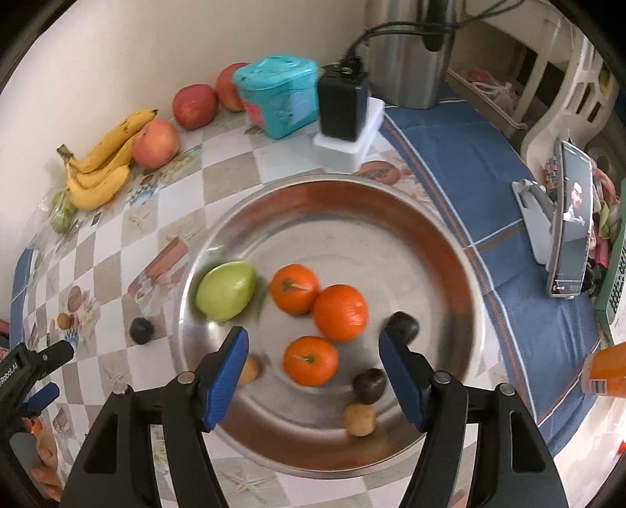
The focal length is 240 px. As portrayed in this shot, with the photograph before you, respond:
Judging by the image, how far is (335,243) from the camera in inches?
8.15

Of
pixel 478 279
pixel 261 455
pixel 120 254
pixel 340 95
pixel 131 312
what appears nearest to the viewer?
pixel 261 455

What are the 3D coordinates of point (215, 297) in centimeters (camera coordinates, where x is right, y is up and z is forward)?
(-7.2, -2.2, 16.8)

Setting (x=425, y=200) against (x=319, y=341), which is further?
(x=425, y=200)

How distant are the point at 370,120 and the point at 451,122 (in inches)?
5.84

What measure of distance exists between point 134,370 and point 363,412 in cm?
22.7

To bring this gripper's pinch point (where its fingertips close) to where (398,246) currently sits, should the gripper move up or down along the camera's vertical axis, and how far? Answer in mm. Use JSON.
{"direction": "up", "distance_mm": 56}

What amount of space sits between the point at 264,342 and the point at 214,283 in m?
0.062

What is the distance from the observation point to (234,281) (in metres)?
0.172

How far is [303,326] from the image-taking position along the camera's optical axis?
0.615ft

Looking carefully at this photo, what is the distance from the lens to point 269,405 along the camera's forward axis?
16.8cm

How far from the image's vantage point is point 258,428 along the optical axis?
0.495 ft

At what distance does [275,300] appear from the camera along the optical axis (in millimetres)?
172

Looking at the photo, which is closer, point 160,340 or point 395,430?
point 395,430

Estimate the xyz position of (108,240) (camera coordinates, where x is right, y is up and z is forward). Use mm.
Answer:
(-284, 40, 242)

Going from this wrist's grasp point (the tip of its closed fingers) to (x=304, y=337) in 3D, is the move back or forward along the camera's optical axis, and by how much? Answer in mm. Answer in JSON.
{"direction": "forward", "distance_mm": 34}

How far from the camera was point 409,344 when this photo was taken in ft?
0.526

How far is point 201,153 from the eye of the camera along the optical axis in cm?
26.9

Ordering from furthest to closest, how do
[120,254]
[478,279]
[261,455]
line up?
1. [120,254]
2. [478,279]
3. [261,455]

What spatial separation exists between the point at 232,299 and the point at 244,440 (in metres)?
0.107

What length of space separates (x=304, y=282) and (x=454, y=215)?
0.165 metres

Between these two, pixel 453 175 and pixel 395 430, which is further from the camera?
pixel 453 175

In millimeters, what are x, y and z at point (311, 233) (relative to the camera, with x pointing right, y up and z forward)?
(0, 31, 211)

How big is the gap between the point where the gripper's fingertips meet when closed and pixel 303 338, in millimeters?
36

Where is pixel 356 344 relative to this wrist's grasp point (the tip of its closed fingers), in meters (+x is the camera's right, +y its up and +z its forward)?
(0.034, -0.023, 0.050)

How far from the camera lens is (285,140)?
0.260m

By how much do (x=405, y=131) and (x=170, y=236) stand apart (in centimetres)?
30.6
